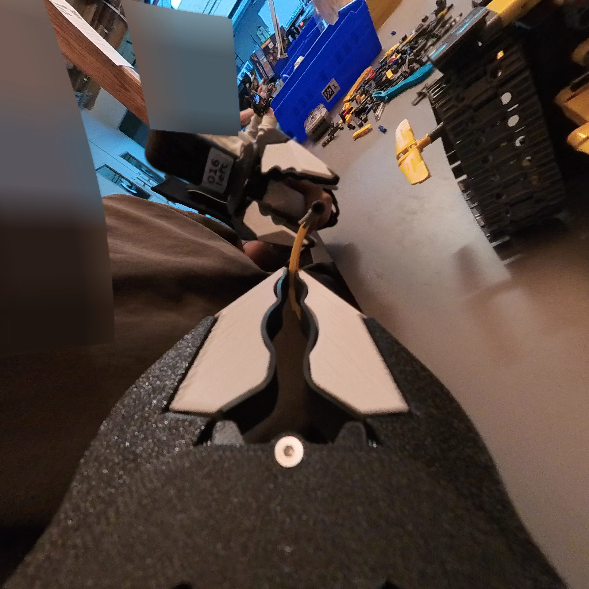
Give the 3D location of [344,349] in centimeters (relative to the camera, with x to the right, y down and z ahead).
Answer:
(1.7, 1.8, 8.2)

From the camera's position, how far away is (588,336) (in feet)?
0.426

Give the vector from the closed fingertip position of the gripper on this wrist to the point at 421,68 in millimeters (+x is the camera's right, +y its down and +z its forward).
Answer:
(196, -333, 227)

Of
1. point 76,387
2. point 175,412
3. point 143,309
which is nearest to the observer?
point 175,412

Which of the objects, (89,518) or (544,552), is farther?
(544,552)

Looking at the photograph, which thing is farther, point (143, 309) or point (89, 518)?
point (143, 309)

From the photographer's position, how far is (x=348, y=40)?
0.554 meters

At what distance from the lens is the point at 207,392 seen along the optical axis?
0.068 m

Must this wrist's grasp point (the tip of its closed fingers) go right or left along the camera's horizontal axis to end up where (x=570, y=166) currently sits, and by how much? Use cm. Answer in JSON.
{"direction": "right", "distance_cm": 18.0}

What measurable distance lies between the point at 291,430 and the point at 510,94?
260 millimetres

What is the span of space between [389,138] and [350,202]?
11.5cm

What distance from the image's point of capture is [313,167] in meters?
0.169

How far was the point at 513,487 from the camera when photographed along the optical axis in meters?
0.123

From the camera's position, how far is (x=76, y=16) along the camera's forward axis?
146.4cm

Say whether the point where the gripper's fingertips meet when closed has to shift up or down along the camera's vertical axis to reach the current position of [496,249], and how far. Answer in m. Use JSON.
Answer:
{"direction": "up", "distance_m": 0.019}

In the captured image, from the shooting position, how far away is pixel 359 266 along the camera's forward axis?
0.925 feet

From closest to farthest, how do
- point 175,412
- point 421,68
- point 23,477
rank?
1. point 175,412
2. point 23,477
3. point 421,68

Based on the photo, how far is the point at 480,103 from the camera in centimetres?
13.4

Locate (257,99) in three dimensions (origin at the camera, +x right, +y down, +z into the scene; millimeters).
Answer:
(-252, -1341, 1699)

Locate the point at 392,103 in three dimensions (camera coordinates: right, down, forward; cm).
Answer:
(16.4, -31.8, 41.3)

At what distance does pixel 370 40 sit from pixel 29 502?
876 millimetres

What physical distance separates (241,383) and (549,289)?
7.50 inches

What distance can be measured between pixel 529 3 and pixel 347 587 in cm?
21.4

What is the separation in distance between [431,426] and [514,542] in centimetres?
2.1

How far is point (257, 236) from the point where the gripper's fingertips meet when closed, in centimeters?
7.7

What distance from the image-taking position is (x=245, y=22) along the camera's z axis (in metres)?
4.819

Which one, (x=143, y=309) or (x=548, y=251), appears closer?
(x=548, y=251)
